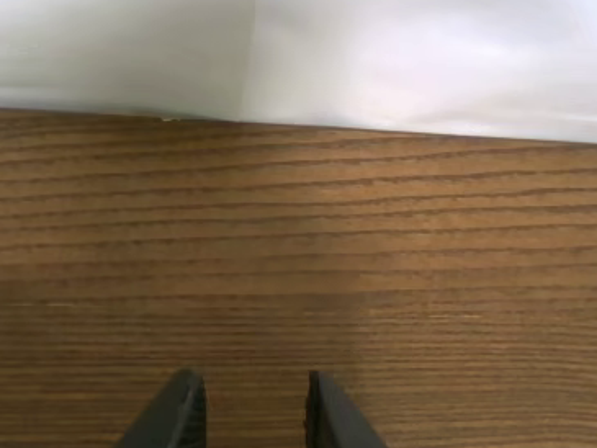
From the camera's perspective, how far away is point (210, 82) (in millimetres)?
215

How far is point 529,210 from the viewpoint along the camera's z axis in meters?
0.24

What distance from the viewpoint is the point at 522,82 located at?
22.2 cm

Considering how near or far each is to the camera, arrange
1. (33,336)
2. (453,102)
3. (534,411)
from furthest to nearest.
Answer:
(453,102), (534,411), (33,336)

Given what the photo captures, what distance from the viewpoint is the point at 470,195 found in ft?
0.80

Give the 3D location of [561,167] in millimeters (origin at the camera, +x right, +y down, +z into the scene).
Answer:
(120, -26, 258)

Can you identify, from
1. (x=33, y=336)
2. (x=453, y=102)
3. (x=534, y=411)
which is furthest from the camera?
(x=453, y=102)

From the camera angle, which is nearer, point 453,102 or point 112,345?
point 112,345

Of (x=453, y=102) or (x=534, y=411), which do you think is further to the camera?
(x=453, y=102)

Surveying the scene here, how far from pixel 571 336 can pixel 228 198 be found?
151 mm

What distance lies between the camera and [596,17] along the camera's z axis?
0.19 m

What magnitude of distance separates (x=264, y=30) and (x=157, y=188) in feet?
0.25

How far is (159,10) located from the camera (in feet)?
0.60

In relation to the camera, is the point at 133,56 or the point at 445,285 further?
the point at 445,285

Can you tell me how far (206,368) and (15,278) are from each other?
0.263 ft

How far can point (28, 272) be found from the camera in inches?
7.68

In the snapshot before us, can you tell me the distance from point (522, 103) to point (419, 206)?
0.06m

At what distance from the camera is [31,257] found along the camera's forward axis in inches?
7.78

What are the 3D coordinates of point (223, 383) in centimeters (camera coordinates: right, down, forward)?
(-2.8, 5.8, 19.2)

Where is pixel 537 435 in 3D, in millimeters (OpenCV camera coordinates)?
(89, 80, 206)

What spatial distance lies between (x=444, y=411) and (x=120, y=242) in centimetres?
14.0

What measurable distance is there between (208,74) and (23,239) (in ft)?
0.32

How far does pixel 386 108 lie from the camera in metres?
0.23
